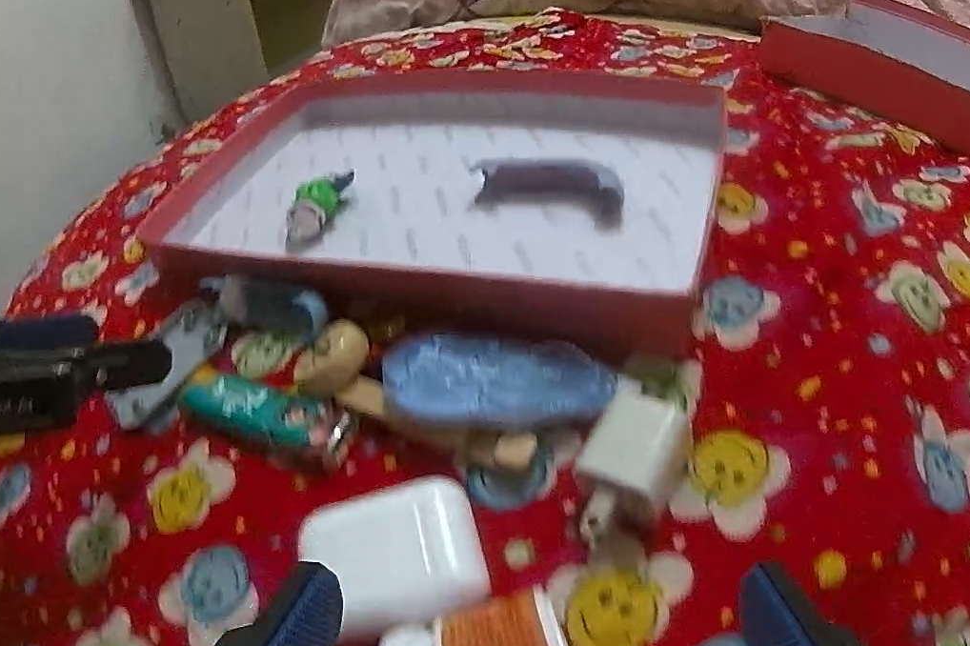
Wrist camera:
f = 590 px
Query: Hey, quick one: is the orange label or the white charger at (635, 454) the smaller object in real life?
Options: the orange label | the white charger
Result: the orange label
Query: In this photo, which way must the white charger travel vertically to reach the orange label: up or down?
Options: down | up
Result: down
